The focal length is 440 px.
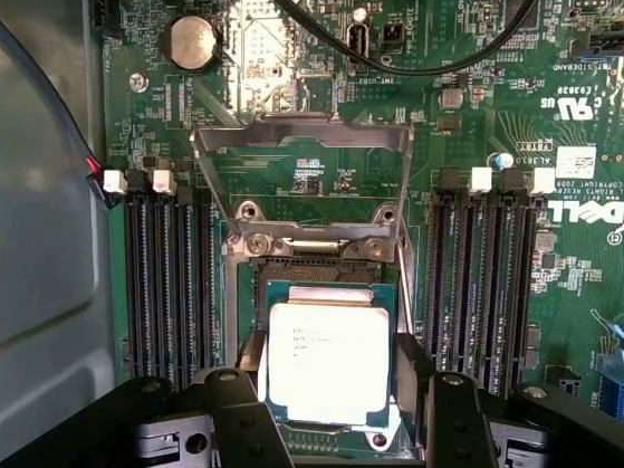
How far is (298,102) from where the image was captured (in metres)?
0.172

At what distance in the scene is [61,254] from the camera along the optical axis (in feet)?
0.532

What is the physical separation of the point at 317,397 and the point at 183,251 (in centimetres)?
7.9

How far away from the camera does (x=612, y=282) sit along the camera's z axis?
0.550ft

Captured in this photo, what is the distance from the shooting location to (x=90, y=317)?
0.180 meters

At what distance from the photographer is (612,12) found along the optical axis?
0.513ft

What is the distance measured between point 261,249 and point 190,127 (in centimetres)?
5.8

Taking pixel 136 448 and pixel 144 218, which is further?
pixel 144 218

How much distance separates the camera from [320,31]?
0.466ft

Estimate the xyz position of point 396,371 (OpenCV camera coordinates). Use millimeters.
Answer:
(28, 45, 146)

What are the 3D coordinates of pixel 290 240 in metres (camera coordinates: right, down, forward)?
(-0.008, 0.003, 0.172)

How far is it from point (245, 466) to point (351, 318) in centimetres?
7.8

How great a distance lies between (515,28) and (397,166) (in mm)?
59

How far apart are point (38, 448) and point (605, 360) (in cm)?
18.4

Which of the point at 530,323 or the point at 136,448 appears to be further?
the point at 530,323

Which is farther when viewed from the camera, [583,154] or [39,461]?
[583,154]

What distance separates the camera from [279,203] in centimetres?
17.8

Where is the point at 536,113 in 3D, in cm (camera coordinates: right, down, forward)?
(8.2, -4.4, 16.3)

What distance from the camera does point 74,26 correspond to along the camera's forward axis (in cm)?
16.3

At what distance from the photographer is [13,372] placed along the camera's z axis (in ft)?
0.457

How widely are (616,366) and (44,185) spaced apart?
21.5 cm
